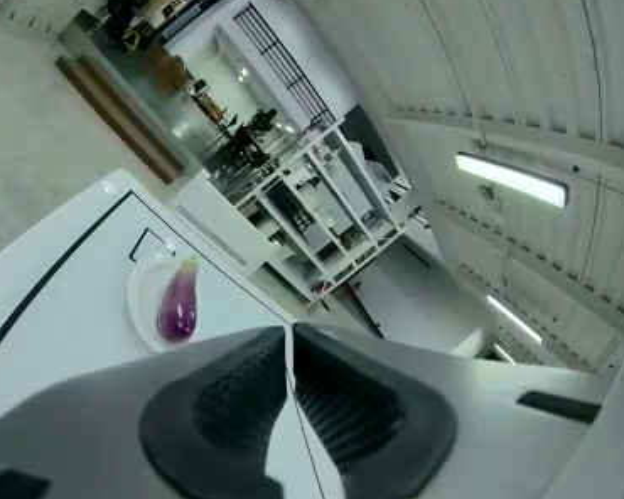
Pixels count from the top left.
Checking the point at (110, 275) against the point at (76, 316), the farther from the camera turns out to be the point at (110, 275).
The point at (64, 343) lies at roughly 13.9 cm from the camera.
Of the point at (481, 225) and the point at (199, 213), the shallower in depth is the point at (199, 213).
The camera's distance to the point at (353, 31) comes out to 211.0 cm.
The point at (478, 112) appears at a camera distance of 176.8 cm.
